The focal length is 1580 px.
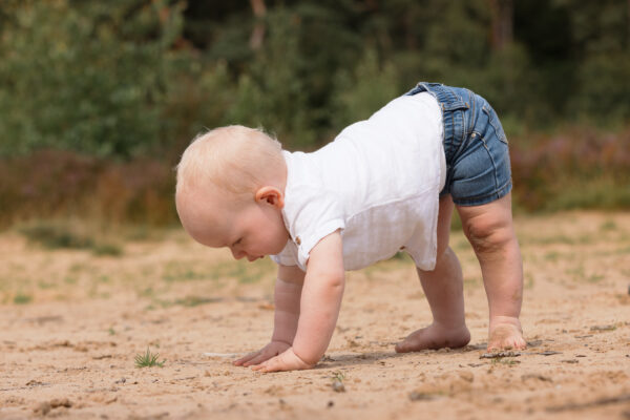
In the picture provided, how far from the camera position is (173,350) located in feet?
23.8

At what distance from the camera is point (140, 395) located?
15.1 ft

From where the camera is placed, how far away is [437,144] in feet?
18.5

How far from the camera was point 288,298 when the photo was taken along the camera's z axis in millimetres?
6008

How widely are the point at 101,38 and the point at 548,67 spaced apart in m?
31.4

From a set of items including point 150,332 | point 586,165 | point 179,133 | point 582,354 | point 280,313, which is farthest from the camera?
point 179,133

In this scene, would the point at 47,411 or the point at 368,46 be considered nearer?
the point at 47,411

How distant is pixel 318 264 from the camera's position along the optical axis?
16.7ft

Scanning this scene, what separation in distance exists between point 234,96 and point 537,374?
109ft

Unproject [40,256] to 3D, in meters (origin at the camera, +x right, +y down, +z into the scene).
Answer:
(-3.11, 0.53, 17.91)

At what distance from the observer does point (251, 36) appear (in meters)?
52.8

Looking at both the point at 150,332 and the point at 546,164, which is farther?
the point at 546,164

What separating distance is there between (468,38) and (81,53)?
24922mm

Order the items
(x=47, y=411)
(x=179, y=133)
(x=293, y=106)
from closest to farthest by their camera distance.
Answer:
(x=47, y=411) < (x=179, y=133) < (x=293, y=106)

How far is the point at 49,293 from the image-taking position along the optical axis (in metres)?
12.8

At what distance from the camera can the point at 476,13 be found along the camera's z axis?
54781 millimetres

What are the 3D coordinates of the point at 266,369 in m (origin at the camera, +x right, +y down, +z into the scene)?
(-0.16, 0.54, 5.32)

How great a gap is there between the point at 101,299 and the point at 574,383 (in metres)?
8.27

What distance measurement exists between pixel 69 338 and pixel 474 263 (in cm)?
572

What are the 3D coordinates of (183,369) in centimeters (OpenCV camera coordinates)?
(-49, 59, 582)

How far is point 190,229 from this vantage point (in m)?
5.27

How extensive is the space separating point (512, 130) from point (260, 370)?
26.4m

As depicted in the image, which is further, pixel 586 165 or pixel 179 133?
pixel 179 133
